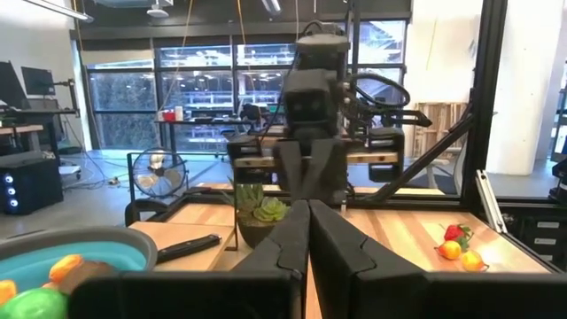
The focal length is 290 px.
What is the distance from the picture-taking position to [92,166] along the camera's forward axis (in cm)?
407.2

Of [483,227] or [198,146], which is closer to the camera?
[483,227]

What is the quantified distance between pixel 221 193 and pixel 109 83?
4.89 meters

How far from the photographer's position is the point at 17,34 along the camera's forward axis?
3.71m

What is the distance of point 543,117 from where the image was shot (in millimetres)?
3451

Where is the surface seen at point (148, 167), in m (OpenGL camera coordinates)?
(-1.501, -0.061, -3.136)

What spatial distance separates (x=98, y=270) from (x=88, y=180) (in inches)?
159.76

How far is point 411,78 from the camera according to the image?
3.98m

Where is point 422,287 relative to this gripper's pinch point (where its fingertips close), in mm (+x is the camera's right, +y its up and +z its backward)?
(7, 4, 74)

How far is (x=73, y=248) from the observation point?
32.2 centimetres

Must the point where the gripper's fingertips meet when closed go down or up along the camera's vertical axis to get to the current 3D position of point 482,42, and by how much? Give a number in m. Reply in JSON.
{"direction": "up", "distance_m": 0.282}

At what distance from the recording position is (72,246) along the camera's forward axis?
1.058ft

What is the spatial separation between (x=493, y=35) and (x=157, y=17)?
4781 millimetres

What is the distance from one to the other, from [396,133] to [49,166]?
12.217 feet

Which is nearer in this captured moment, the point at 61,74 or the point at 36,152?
the point at 36,152

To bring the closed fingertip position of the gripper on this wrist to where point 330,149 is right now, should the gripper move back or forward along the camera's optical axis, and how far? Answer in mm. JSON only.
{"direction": "forward", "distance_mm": 161}

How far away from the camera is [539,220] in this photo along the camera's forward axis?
2.210 ft

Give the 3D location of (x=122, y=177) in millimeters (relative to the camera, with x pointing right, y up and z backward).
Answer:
(-2143, -202, -3760)

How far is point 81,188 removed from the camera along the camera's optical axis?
351.7 centimetres

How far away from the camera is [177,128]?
4.38m

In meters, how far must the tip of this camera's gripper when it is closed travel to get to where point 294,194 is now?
0.14

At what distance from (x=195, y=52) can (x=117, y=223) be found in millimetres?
2941

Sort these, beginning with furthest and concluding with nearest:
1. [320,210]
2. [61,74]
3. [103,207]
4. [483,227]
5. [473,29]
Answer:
[61,74]
[473,29]
[103,207]
[483,227]
[320,210]

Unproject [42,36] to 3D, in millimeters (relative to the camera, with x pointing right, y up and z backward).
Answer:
(-3431, 1778, -4022)

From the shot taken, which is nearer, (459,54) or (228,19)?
(459,54)

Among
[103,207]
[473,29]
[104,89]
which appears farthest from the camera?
[104,89]

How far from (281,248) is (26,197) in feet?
12.08
